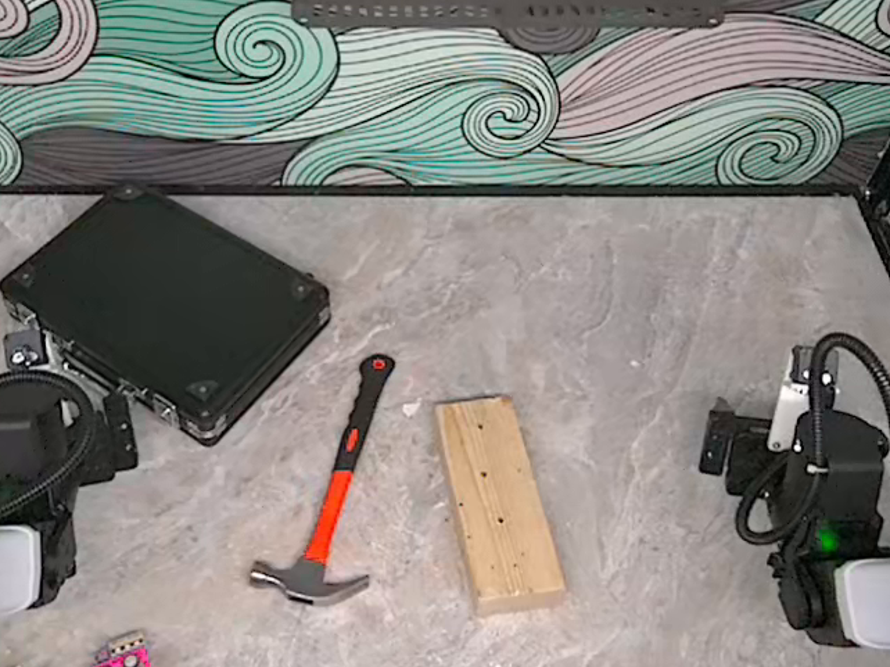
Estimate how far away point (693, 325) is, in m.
1.11
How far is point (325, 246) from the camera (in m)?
1.19
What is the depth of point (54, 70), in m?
1.14
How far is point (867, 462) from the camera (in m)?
0.71
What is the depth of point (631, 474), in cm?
98.8
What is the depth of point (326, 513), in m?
0.95
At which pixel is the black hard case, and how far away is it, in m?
(142, 289), 1.059 m
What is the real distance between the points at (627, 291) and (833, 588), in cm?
49.4
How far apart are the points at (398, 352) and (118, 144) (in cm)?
44.3
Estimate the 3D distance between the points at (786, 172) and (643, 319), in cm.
32.4
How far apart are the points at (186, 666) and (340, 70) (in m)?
0.65
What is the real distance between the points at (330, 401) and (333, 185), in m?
0.34
